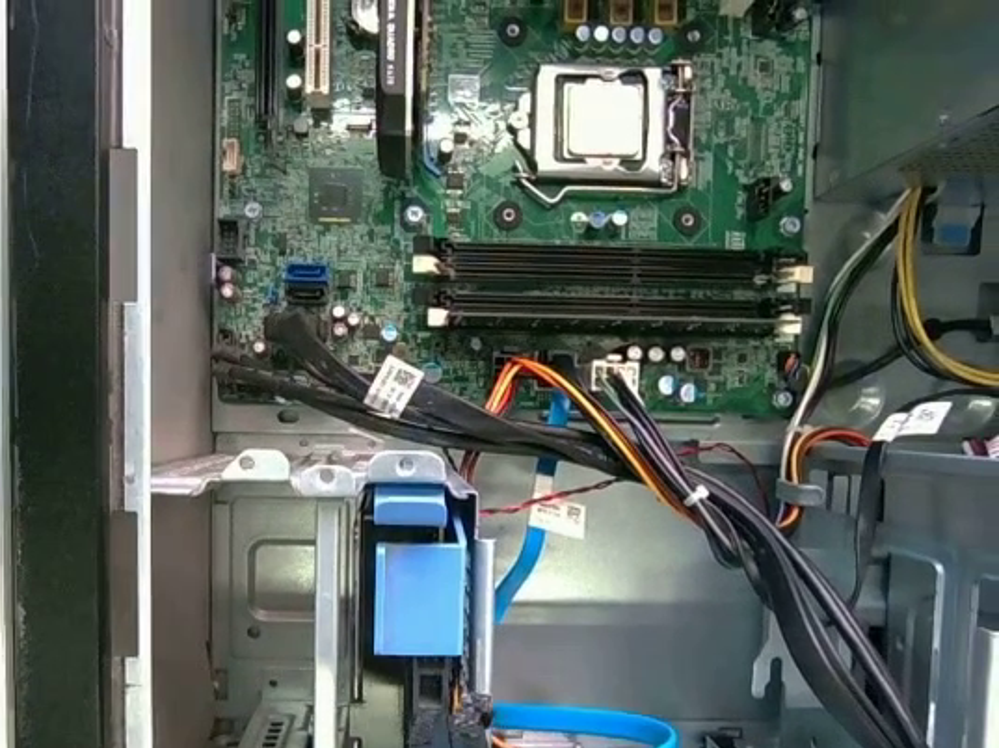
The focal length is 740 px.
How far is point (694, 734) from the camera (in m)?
0.331
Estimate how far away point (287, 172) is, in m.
0.300
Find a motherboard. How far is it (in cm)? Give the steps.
Location: (475, 181)
Endpoints: (218, 209), (804, 209)
Apparent size = 804 - 218 = 586 px
Physical size ≈ 24.2 cm
Depth = focal length × physical size / apparent size = 740 × 24.2 / 586 = 30.6 cm
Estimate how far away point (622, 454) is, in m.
0.258
